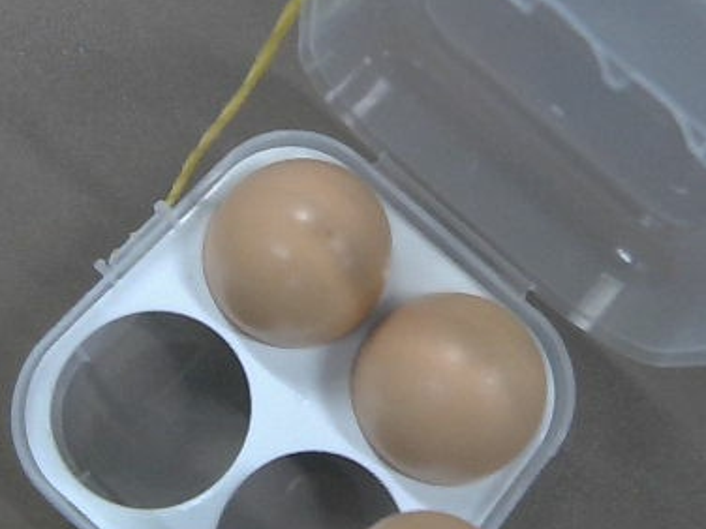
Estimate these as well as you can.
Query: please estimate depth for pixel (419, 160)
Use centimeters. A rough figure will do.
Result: About 21 centimeters from the camera.
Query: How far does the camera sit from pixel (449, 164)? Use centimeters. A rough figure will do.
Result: That's 20 centimeters.
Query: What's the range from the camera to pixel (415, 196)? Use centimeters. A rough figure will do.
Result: 21 centimeters or so.
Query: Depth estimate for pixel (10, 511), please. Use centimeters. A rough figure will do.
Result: It's about 22 centimeters away.
